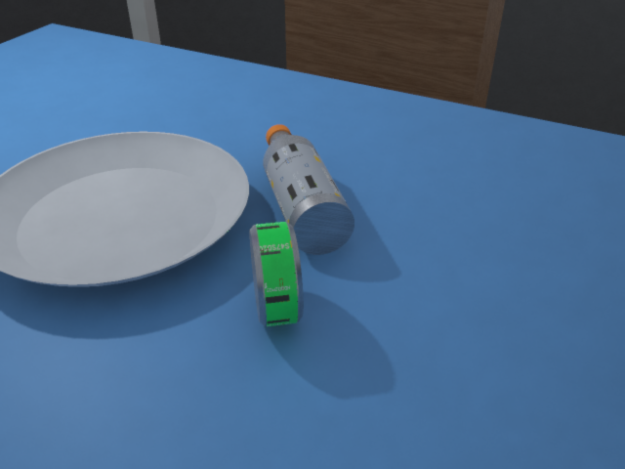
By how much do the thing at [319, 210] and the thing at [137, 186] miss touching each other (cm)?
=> about 2.3 centimeters
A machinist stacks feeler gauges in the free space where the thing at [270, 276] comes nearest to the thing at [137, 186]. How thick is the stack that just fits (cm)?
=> about 3.8 centimeters
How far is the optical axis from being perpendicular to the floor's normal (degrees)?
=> about 37°
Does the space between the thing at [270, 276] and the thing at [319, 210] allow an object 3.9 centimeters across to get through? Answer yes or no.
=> no
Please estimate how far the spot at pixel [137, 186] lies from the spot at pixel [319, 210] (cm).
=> about 23.6 centimeters
